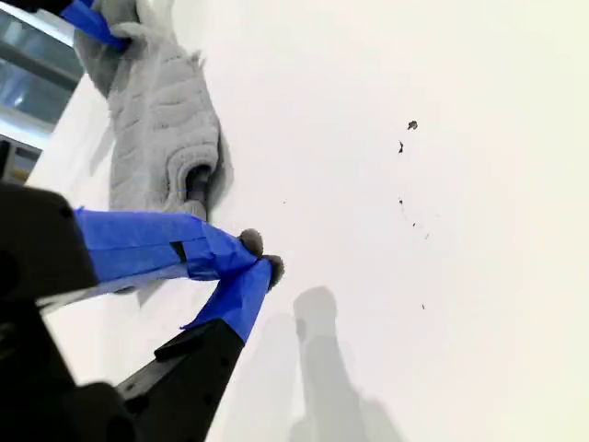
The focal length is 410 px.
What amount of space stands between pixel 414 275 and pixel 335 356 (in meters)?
0.039

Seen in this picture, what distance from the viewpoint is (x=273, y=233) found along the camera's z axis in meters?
0.183

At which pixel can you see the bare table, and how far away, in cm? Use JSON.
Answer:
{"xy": [415, 275], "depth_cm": 12.5}

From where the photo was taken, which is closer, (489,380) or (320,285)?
(489,380)

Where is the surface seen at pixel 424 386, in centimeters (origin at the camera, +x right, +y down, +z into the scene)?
(3.4, 4.5, 11.4)

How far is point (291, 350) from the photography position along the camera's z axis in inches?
6.10

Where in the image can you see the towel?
[162,139]

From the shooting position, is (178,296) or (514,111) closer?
(514,111)

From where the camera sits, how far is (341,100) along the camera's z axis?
6.93 inches

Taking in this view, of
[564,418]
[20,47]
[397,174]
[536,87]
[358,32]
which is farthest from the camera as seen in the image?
[20,47]

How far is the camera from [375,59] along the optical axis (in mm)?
168

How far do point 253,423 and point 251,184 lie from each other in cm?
10.7

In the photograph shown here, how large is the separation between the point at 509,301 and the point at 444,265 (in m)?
0.020

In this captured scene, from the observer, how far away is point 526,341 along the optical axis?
0.323 ft

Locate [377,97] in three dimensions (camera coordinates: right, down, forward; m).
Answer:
(0.031, -0.047, 0.160)

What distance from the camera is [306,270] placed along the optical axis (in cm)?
16.2

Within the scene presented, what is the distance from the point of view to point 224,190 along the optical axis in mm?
227

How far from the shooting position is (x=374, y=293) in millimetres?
135

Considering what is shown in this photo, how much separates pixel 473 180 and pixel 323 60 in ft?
0.347
